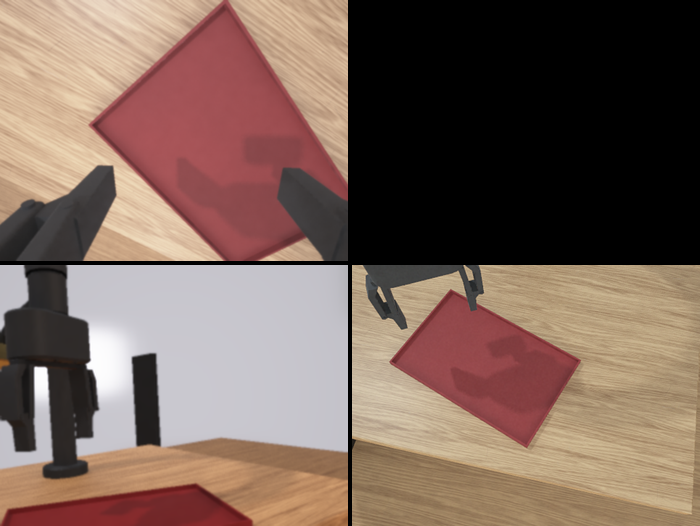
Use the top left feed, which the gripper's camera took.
**How far back is pixel (110, 232) relative to pixel (111, 58), as seen by the camera? I need it in mm. No need to be exact. Just the number.**
1182

**So how far away from us is the tray at pixel (219, 139) in this picture? I need it in mm. No need to be exact. Just the number.**
209

**depth check: pixel (117, 190) vs pixel (155, 36), which is farther**
pixel (117, 190)

**Estimate how far from the lens pixel (124, 199) is. I need it in mm. No need to be exact. Just the number.**
247

**Distance between pixel (117, 190) and the tray at pixel (219, 139) please
I need it in mm. No need to be exact. Just the number.**
145

**I'm wondering how far pixel (124, 199) is from pixel (4, 85). I need it in mm. No need to be exact. Just the number.**
188

**please estimate depth for pixel (341, 179)
I need it in mm. No need to be exact. Just the number.**
212

